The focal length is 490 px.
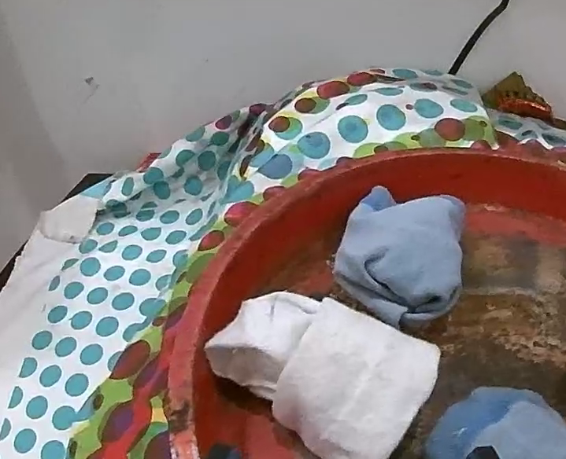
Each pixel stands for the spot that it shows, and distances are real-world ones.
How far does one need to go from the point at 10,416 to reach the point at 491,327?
1.318 ft

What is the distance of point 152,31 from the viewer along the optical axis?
1.725ft

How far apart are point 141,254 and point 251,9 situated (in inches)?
11.36

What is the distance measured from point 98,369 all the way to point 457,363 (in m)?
0.323

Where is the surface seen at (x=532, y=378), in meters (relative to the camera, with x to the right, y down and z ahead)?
(0.119, 0.069, 0.202)

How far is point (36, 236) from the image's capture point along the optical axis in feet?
1.840

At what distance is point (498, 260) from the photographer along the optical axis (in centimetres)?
26.9

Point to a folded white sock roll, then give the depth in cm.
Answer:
[335,376], 16.1 cm

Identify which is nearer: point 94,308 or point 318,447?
point 318,447

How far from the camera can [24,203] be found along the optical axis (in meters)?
0.781

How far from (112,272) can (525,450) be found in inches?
18.02

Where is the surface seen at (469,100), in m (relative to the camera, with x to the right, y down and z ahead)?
(0.161, -0.121, 0.401)

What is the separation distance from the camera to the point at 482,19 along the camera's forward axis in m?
0.412

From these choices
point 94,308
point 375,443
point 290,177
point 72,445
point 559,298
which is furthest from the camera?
point 94,308

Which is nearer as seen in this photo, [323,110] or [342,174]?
[342,174]

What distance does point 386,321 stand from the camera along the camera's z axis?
218mm

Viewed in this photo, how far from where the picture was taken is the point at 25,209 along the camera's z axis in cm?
79.0

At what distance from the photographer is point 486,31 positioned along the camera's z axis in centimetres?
41.9
